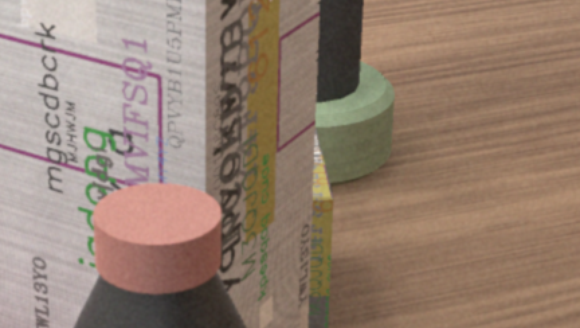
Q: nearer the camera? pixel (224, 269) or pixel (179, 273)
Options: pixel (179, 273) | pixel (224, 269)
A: pixel (179, 273)
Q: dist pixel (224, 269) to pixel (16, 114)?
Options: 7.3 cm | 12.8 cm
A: 7.3 cm
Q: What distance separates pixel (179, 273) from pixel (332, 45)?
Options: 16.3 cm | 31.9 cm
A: 31.9 cm
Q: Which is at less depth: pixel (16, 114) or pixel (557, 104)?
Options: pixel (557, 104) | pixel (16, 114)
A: pixel (16, 114)
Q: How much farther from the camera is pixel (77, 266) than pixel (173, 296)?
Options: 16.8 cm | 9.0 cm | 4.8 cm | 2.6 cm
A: 9.0 cm
